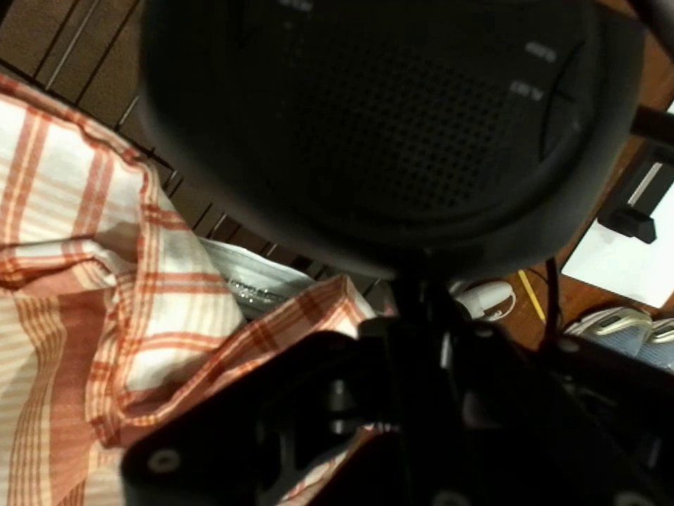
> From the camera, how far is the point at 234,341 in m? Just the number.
0.240
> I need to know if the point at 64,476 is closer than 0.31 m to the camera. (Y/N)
Y
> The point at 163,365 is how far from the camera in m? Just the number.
0.227
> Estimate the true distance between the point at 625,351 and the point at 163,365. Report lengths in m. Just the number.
0.725
